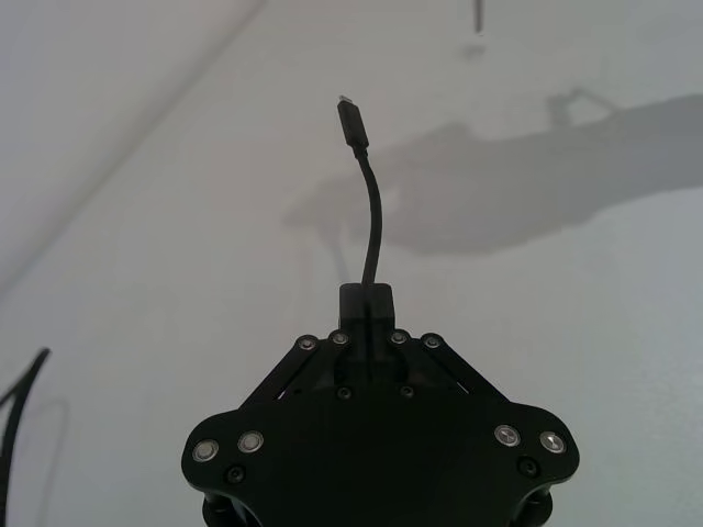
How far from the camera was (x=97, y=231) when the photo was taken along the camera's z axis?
0.441m

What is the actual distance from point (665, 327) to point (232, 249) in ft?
1.010

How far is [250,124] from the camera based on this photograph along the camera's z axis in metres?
0.481

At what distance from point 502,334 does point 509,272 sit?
0.043 meters

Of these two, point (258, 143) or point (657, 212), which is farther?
point (258, 143)

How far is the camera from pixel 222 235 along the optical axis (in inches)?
15.14

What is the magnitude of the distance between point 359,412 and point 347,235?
0.243 m

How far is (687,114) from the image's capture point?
298mm

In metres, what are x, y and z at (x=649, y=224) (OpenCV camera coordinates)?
(0.184, -0.025, 0.263)

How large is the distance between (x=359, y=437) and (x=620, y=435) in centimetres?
16.8

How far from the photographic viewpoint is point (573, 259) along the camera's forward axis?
26.6cm

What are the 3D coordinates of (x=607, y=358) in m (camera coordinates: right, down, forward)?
(0.138, 0.050, 0.229)

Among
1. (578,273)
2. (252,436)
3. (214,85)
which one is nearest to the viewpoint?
(252,436)

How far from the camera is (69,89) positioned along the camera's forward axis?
0.440 m

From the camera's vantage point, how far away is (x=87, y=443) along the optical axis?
0.300 meters

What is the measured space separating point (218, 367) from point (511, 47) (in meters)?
0.378

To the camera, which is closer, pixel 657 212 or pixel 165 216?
pixel 657 212

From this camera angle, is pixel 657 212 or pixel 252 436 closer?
pixel 252 436

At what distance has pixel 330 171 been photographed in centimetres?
39.8

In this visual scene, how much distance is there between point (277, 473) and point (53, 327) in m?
0.370

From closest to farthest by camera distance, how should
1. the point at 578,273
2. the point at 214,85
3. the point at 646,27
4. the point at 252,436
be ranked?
the point at 252,436, the point at 578,273, the point at 646,27, the point at 214,85

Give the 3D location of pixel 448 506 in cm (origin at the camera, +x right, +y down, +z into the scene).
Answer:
(2.1, 5.1, 9.1)

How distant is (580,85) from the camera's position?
0.345 metres
